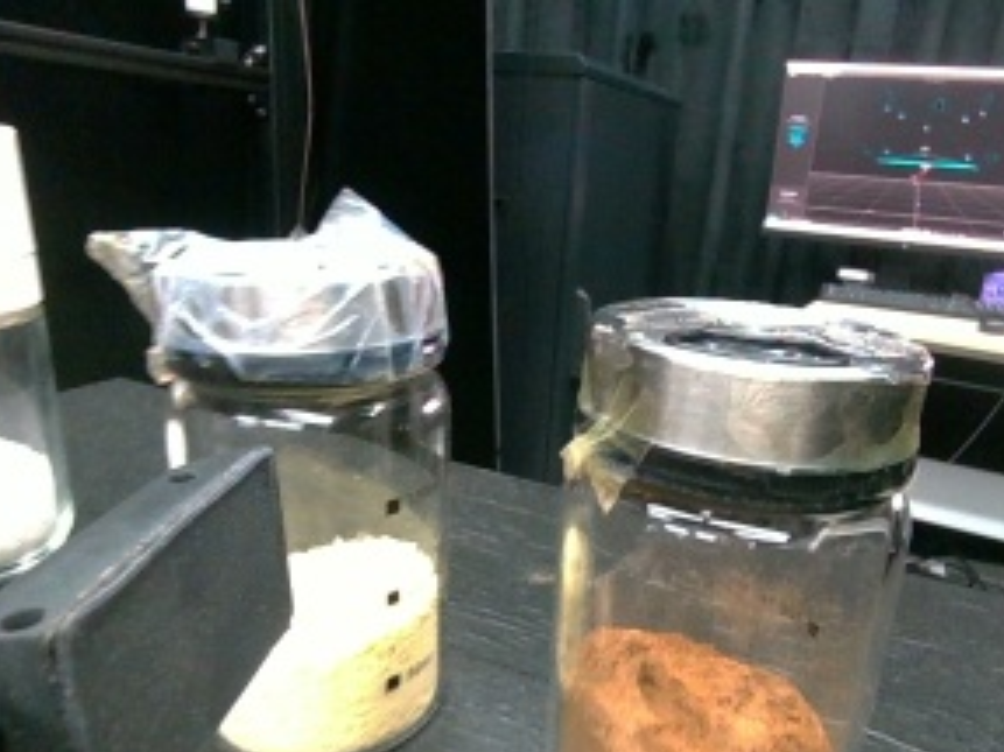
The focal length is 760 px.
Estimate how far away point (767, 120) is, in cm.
189.3
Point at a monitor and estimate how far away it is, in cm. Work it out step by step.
Pixel: (932, 155)
Edges: (933, 247), (940, 69)
Span in the image = sqrt((940 - 933)^2 + (247 - 69)^2) = 178 px
Actual span: about 34.3 cm
Distance = focal length * actual span / span in the image = 760 * 34.3 / 178 = 146.4 cm
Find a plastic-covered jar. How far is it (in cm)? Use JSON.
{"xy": [739, 452], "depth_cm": 10.2}
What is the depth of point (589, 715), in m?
0.124
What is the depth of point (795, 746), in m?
0.114
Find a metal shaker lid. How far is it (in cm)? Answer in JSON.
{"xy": [757, 386], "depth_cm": 9.9}
